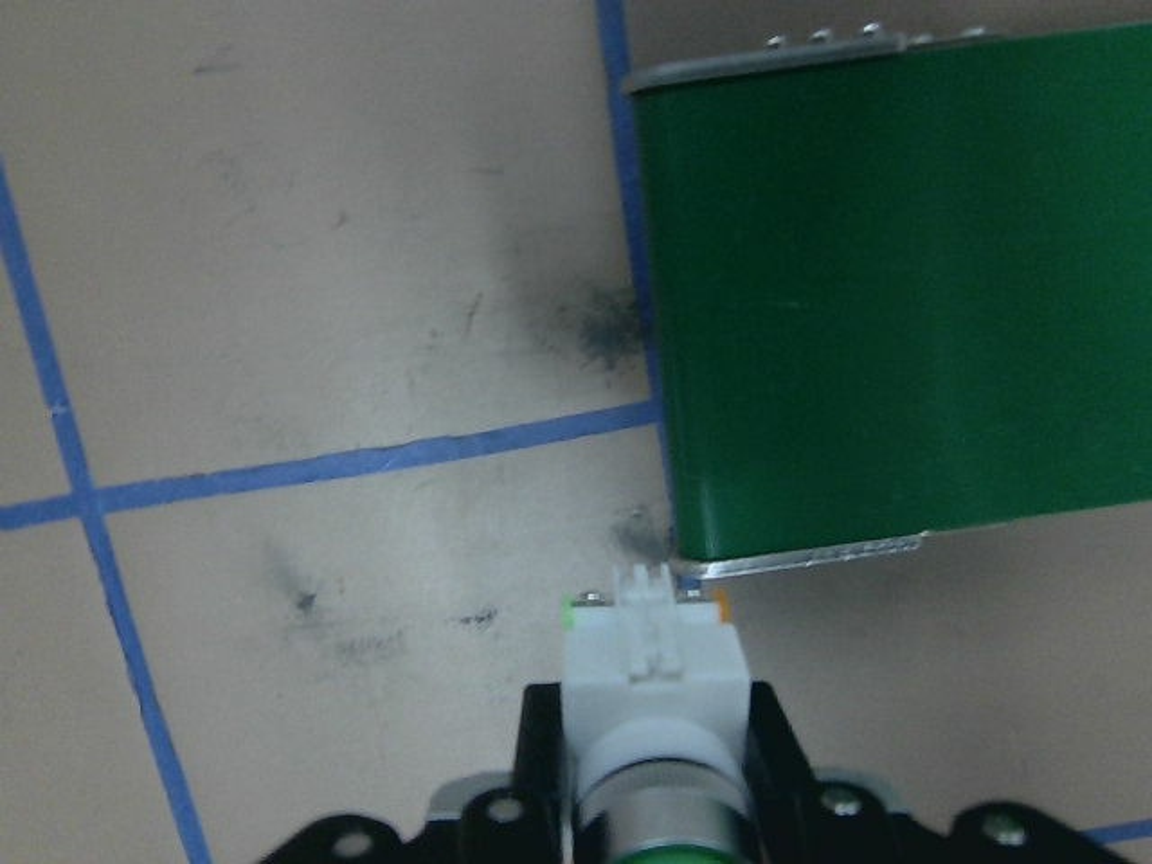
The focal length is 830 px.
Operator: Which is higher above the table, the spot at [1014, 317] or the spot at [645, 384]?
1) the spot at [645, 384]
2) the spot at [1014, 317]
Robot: 2
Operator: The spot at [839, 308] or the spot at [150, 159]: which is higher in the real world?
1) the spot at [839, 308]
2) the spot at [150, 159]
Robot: 1
